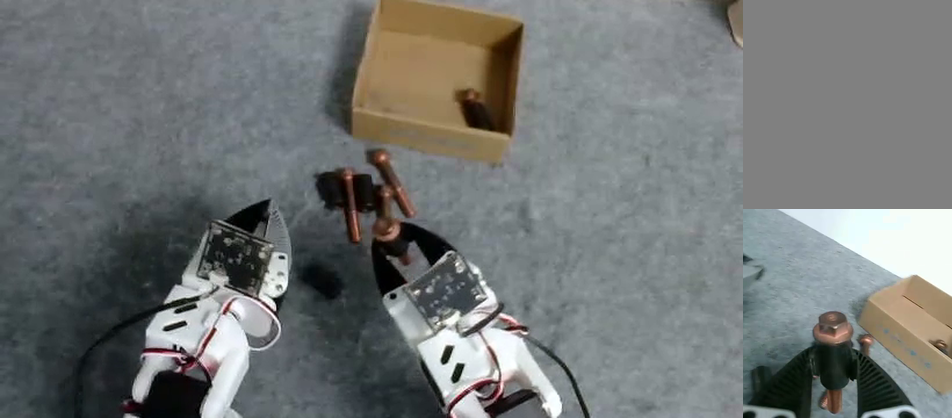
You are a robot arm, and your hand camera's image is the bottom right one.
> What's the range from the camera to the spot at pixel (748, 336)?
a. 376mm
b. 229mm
b.
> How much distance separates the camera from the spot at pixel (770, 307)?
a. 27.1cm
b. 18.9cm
a.
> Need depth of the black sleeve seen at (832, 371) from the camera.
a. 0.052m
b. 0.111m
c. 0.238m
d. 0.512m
b.
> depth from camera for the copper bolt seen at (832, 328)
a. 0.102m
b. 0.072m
a.
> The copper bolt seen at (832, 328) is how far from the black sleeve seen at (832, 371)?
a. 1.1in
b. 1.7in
a.
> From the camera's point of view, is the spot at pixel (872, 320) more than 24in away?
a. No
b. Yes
a.
